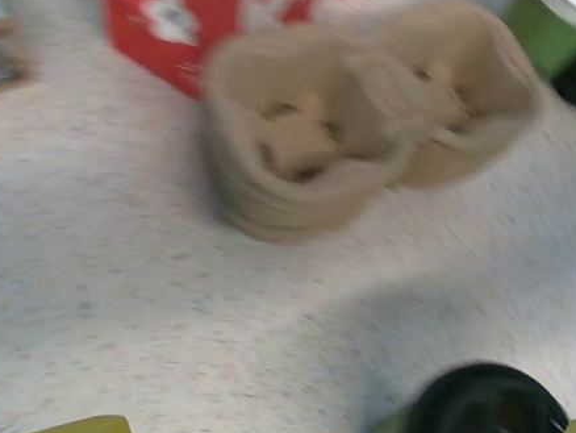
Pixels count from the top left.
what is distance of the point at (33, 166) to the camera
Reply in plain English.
The camera's distance to the point at (33, 166) comes out to 34.7 cm.
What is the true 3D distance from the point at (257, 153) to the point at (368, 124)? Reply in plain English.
The distance separating the point at (257, 153) and the point at (368, 124) is roughly 7.9 cm.
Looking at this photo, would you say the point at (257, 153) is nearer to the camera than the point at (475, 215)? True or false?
True
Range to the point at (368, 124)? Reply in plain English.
The camera is separated from the point at (368, 124) by 30.2 cm.
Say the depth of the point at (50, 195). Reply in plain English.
Relative to the camera, the point at (50, 195) sits at a depth of 34.1 cm.
